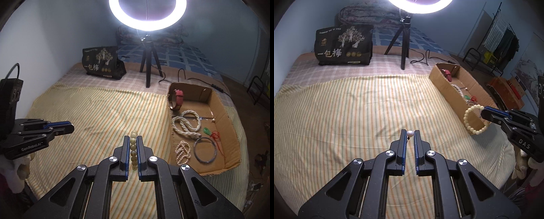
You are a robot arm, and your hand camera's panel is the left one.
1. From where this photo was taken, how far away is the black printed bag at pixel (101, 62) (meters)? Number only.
0.41
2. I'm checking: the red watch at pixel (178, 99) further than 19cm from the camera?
yep
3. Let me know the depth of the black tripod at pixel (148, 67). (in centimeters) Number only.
36
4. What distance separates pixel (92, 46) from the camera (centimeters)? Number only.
70
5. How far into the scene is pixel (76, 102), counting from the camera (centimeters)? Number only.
35
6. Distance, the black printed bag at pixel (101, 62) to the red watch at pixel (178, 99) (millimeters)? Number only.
358
